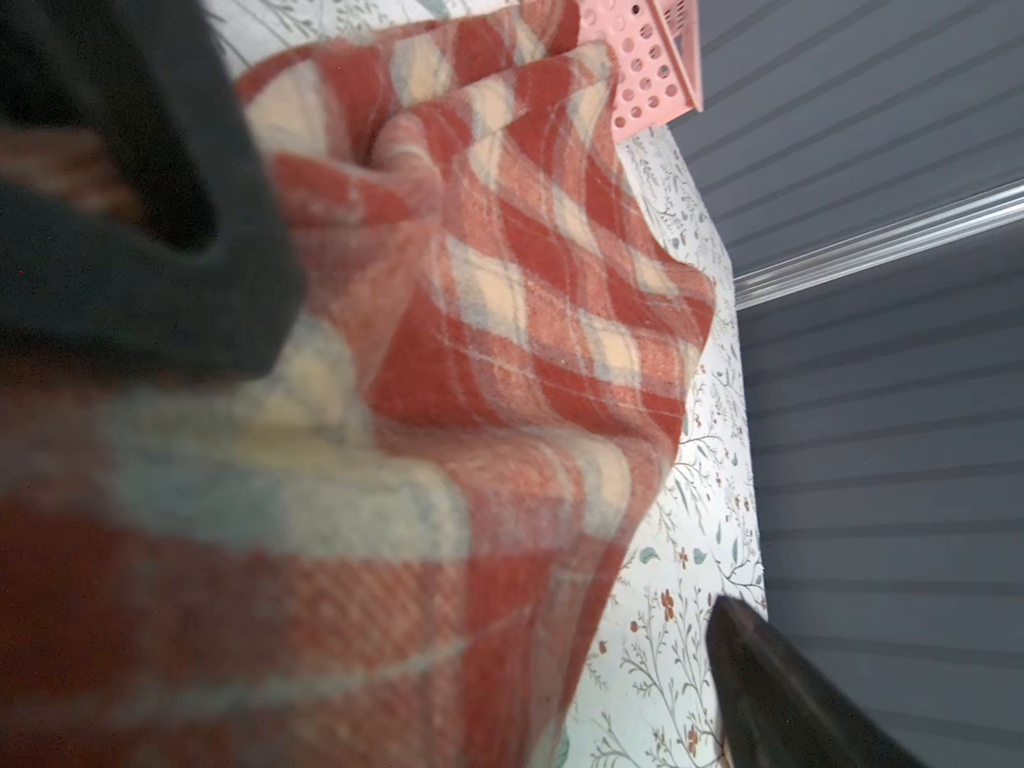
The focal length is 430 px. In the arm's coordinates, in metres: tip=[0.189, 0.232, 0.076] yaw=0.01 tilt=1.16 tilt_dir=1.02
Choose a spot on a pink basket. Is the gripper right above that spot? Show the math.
Pink basket: pixel (658, 78)
Going straight down, the gripper lands at: (386, 613)
Gap right in the image ≈ 0.135 m
Gap up in the image ≈ 0.345 m
Image right, in the arm's axes = (cos(yaw), sin(yaw)) = (cos(0.01), sin(0.01)) = (1.000, 0.010)
Image up, in the arm's axes = (-sin(yaw), cos(yaw)) = (-0.010, 1.000)
Move = gap right × image right + gap up × image up = 0.135 × (1.000, 0.010) + 0.345 × (-0.010, 1.000) = (0.132, 0.346) m
Goal = tip + move = (0.189, 0.232) + (0.132, 0.346) = (0.321, 0.578) m
Distance to move = √(0.132² + 0.346²) = 0.370 m
Lined up (within 0.02 m)? 0.370 ≥ 0.02, so no
